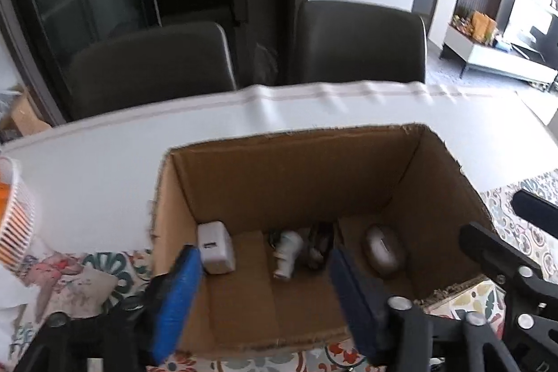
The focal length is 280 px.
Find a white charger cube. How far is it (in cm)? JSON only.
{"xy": [215, 248], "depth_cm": 26.0}
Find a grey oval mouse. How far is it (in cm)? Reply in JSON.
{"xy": [386, 251], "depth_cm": 27.0}
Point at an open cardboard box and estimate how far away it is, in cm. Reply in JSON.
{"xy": [296, 141], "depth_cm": 21.6}
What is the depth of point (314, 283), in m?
0.282
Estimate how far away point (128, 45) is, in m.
0.467
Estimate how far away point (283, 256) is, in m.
0.284
